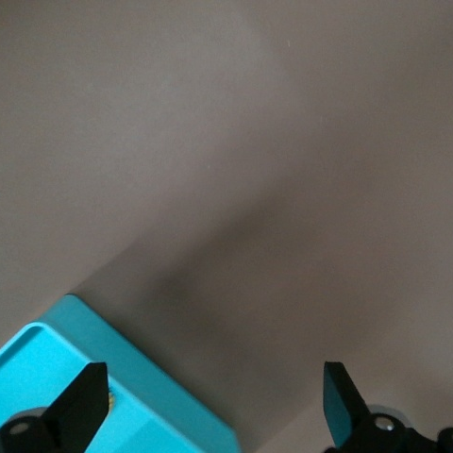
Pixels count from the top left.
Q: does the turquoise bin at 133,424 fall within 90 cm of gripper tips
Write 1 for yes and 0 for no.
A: 1
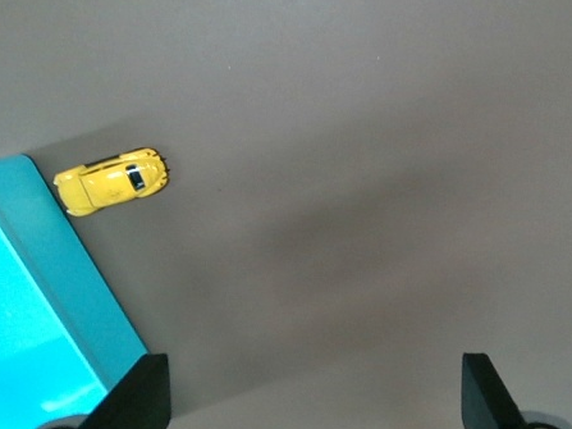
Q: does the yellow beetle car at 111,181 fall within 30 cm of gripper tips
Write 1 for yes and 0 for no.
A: 0
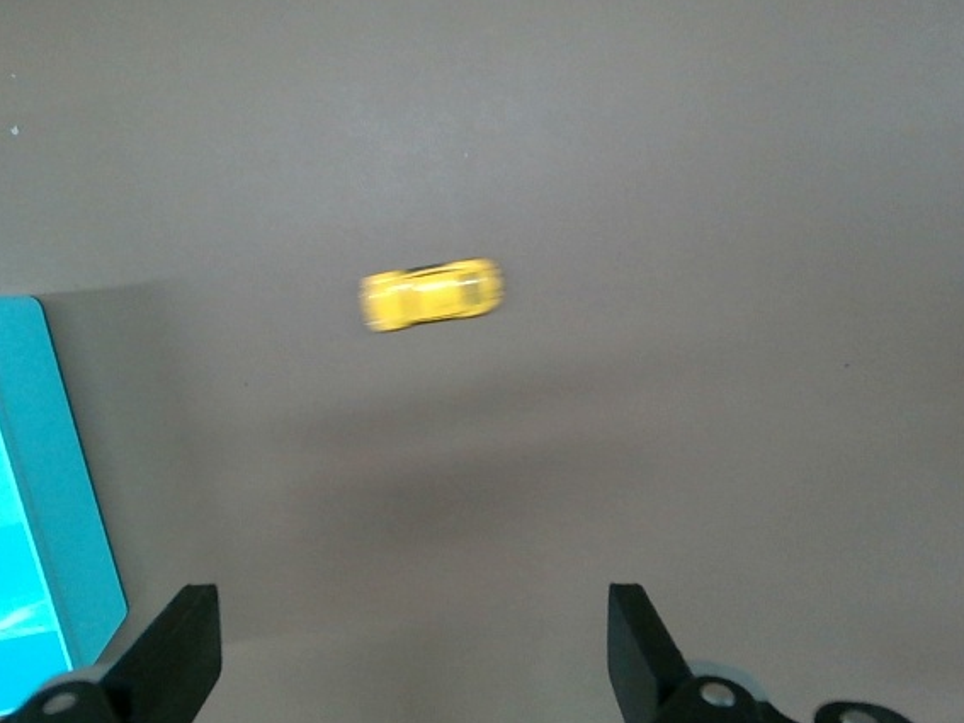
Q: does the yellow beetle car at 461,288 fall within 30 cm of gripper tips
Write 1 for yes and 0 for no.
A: 0
